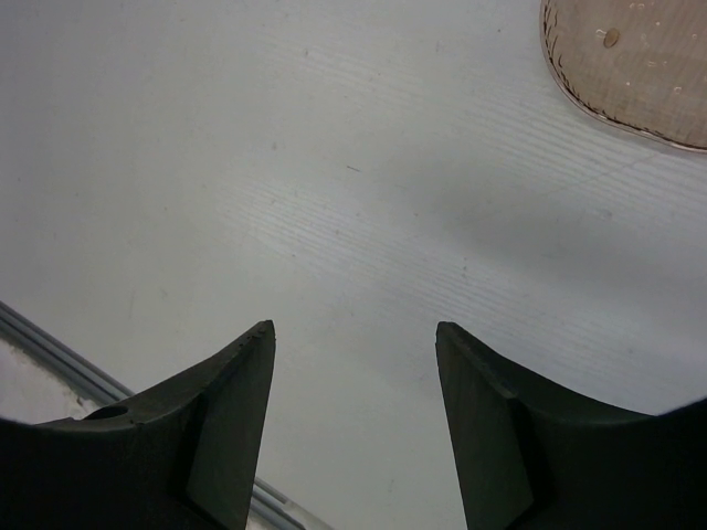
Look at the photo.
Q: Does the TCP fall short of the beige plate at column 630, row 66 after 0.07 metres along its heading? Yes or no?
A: Yes.
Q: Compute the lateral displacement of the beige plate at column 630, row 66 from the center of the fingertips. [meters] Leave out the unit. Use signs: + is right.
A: +0.133
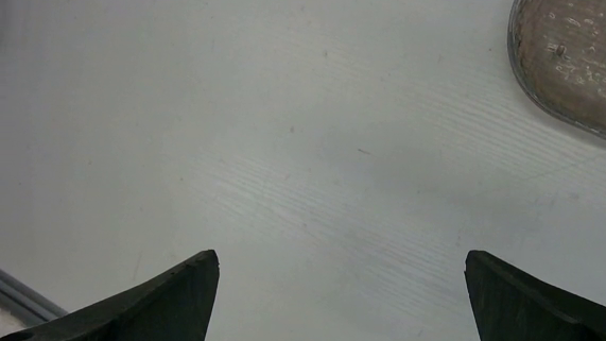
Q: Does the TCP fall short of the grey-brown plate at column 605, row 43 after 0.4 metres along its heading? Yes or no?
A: No.
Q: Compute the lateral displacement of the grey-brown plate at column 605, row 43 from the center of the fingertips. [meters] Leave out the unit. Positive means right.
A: +0.164
